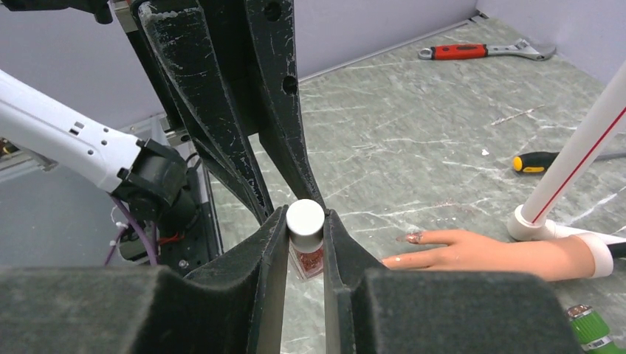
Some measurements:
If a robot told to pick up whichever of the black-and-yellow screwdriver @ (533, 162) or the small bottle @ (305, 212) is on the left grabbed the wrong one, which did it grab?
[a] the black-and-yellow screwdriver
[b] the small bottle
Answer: [a]
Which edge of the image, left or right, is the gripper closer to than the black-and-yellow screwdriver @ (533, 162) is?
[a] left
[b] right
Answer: [a]
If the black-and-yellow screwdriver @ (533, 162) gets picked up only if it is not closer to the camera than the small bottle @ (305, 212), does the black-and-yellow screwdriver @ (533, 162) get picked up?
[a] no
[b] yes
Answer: [b]
